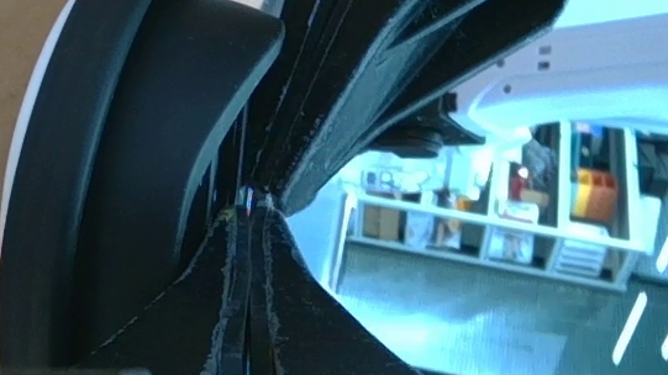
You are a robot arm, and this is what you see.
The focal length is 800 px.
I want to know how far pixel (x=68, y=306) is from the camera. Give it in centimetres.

10.6

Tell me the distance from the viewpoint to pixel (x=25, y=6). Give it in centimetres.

11.3

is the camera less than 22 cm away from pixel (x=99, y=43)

yes

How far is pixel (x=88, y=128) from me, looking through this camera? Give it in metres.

0.103

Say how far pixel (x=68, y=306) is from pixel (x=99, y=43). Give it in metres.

0.036

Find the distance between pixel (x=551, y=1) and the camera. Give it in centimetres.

17.7

